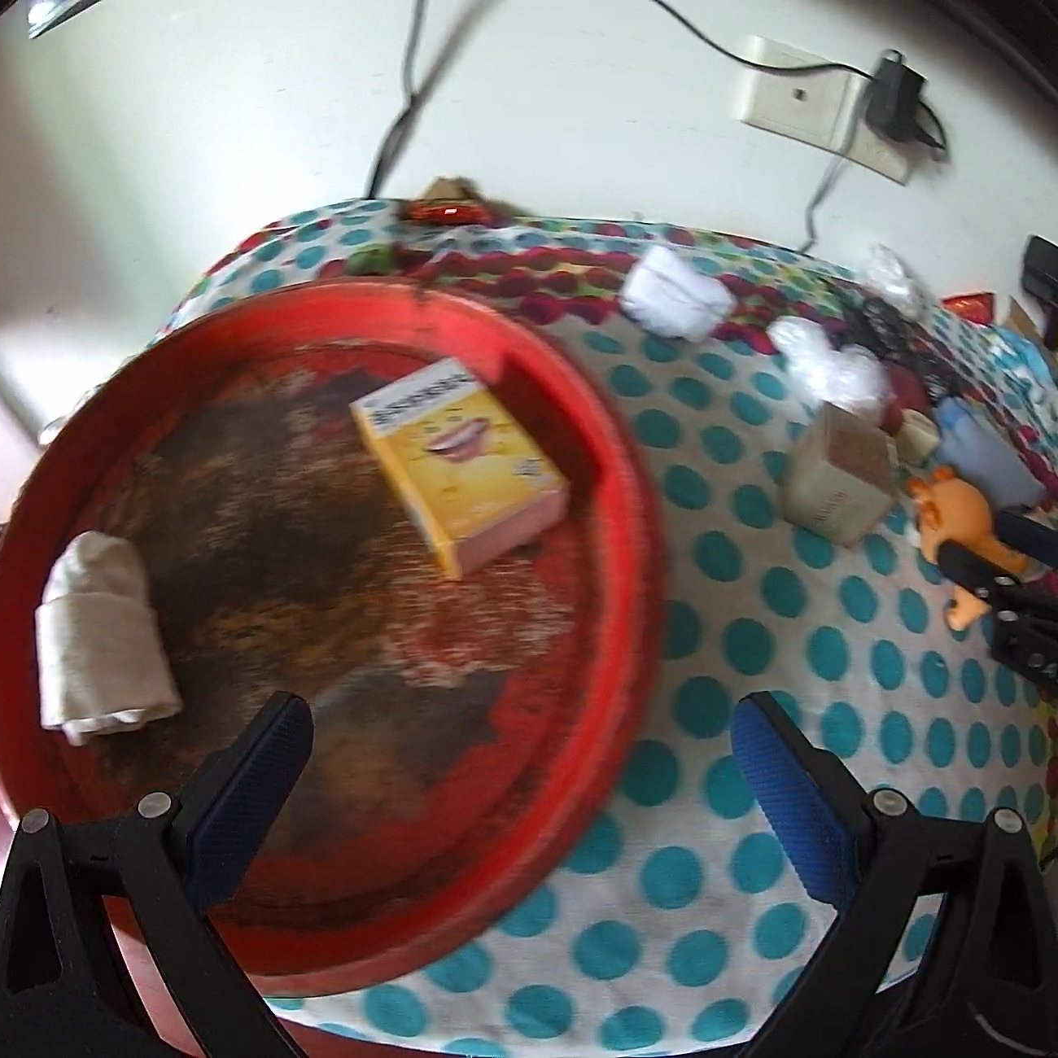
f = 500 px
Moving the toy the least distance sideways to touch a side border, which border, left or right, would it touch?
Right
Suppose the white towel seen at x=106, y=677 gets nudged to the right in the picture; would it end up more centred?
Yes
